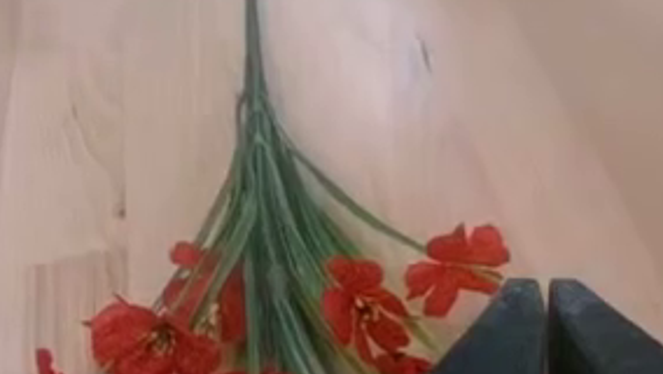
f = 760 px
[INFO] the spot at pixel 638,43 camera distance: 35.3 cm
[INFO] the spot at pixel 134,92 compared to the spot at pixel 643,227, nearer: the spot at pixel 643,227
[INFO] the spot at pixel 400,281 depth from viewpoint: 27.2 cm
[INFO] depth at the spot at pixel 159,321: 26.3 cm
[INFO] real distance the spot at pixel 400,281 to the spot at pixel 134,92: 15.6 cm
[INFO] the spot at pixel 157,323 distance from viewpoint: 26.1 cm
